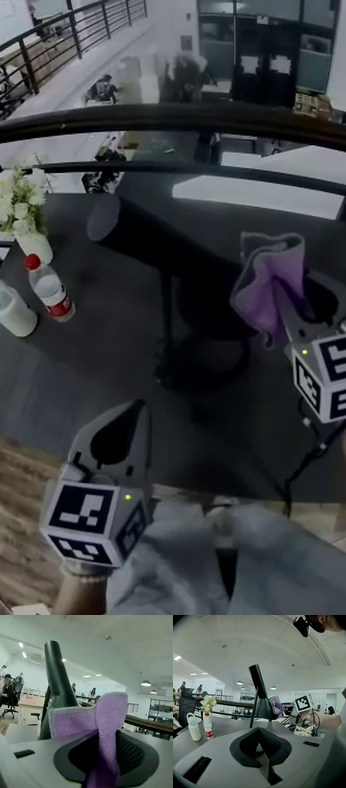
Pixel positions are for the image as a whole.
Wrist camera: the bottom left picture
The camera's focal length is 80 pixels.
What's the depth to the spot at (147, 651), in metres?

2.10 m

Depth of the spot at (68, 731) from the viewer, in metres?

0.12 m

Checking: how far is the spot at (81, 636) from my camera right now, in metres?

2.20 m

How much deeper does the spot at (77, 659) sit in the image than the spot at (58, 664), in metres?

2.35 m

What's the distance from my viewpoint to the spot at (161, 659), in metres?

2.05 m

